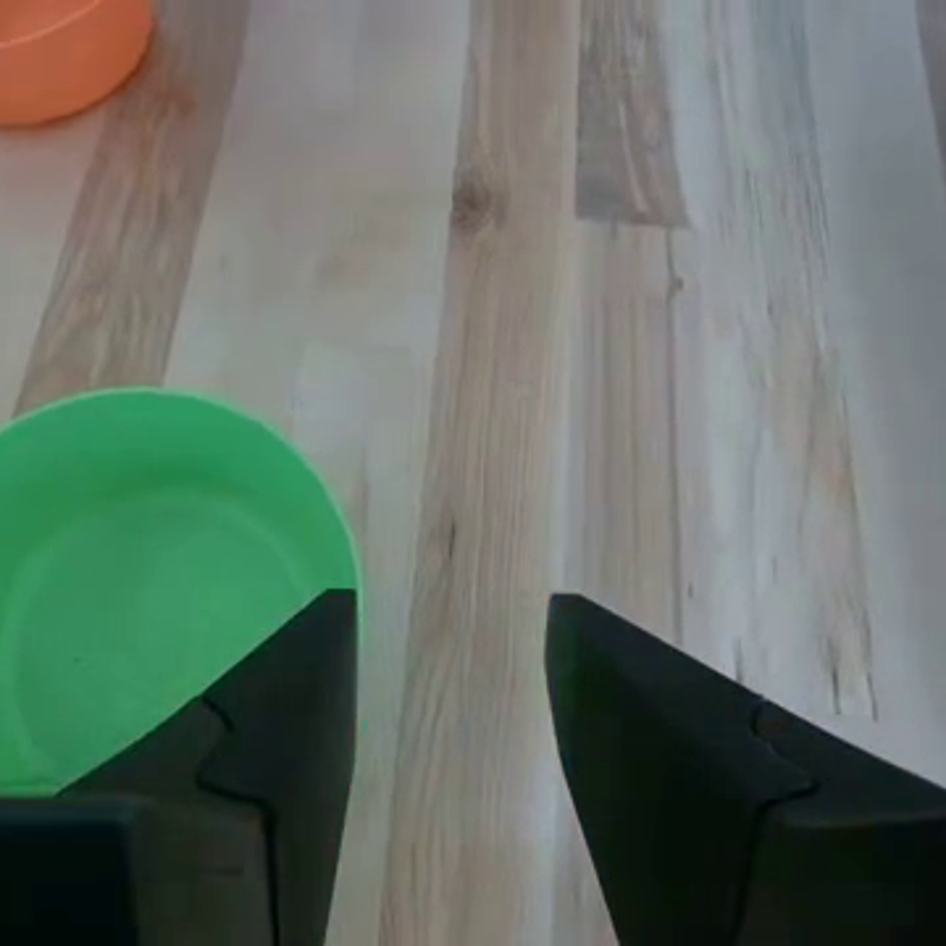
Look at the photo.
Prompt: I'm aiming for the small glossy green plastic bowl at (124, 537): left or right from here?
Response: left

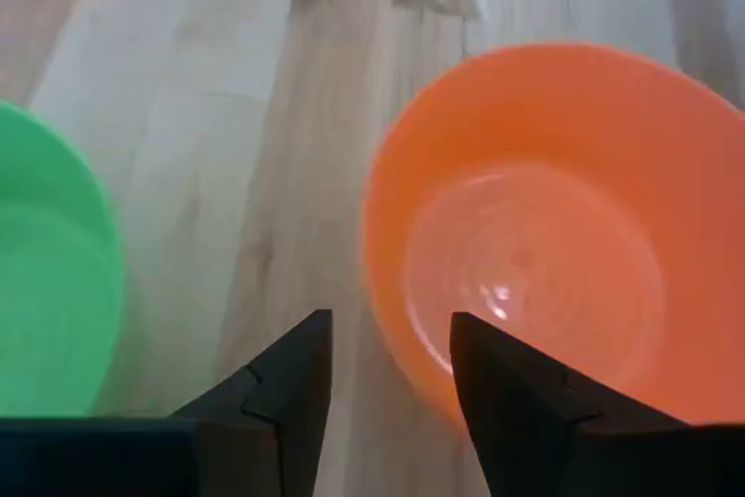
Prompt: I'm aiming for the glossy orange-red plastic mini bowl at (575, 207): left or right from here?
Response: right

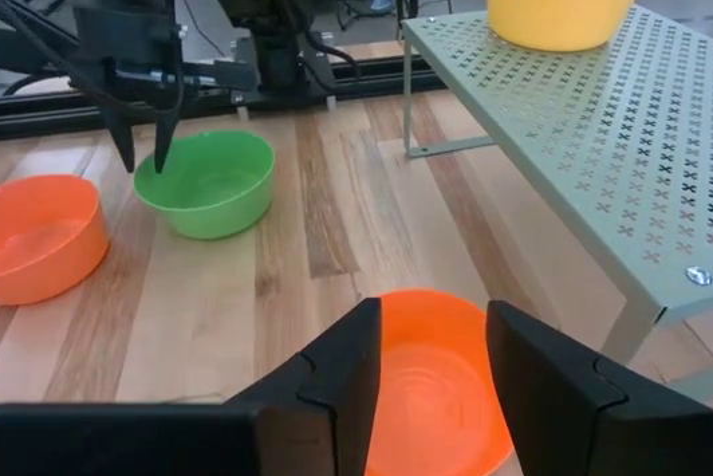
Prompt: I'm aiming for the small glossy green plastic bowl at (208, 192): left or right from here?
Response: left

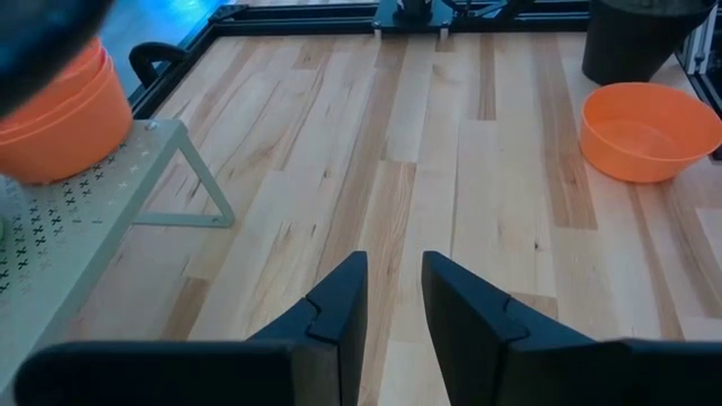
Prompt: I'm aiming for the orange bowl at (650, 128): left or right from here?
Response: right

